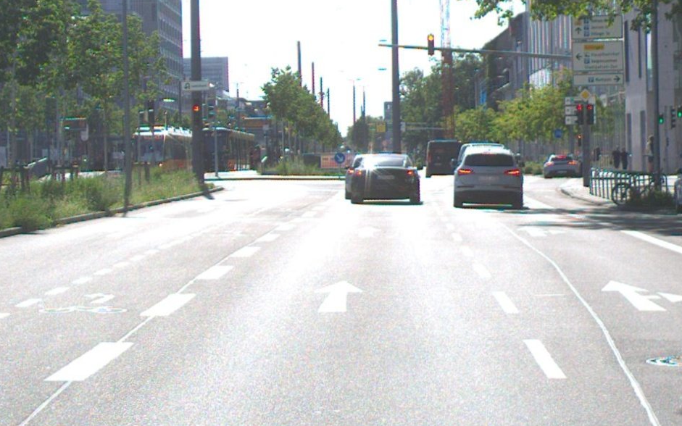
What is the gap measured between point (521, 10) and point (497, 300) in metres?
52.5

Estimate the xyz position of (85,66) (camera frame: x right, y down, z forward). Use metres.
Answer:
(-6.49, -3.72, 63.18)

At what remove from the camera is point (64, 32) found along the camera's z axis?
53147 mm

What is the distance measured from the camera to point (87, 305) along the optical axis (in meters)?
23.0

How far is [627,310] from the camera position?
2212 centimetres

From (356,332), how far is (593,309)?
11.4 feet

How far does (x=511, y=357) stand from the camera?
17.5 m

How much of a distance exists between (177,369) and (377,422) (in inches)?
131

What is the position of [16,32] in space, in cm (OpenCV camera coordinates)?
(-697, -386, 5330)

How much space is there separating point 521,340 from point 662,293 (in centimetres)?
545

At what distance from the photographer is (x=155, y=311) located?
2222cm

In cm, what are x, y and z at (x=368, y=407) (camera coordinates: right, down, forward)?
(16, 111, 1430)

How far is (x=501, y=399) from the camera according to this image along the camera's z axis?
1482cm

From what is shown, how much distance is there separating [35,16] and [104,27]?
9917 millimetres

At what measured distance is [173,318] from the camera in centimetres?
2122

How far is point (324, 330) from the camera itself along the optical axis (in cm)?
2000

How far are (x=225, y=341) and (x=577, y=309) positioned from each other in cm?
457

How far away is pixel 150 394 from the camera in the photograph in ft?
49.7
